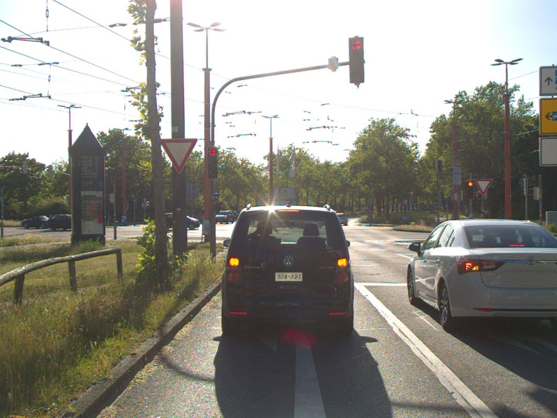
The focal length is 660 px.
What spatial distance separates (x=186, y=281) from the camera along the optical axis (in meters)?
12.9

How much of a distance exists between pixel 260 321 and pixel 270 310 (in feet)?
1.51

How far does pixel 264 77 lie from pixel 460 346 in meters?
11.4

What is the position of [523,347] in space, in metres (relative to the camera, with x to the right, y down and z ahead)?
(2.85, 1.54, 7.55)

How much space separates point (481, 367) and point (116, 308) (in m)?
4.74

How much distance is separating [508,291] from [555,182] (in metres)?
65.8

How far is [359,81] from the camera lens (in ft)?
55.6

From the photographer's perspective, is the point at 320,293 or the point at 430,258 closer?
the point at 320,293

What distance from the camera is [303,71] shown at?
17500 millimetres

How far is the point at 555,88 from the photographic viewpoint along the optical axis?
22.2 m

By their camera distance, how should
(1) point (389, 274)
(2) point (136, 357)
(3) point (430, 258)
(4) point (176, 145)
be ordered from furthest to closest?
(1) point (389, 274) > (4) point (176, 145) > (3) point (430, 258) > (2) point (136, 357)

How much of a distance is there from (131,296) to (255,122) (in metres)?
23.0

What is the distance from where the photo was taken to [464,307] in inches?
330

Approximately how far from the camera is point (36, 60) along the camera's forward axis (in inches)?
834

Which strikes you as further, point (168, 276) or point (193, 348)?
point (168, 276)

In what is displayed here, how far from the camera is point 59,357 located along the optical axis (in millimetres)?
6165

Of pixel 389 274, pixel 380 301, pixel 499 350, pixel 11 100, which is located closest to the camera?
pixel 499 350

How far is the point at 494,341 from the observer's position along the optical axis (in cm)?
803

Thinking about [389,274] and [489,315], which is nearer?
[489,315]

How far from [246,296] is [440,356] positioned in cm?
240

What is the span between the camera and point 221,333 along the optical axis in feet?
28.1

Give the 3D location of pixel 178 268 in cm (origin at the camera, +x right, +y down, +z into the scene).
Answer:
(-201, 114, 1317)

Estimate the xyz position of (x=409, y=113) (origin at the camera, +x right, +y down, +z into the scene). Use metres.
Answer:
(6.90, -4.80, 34.44)
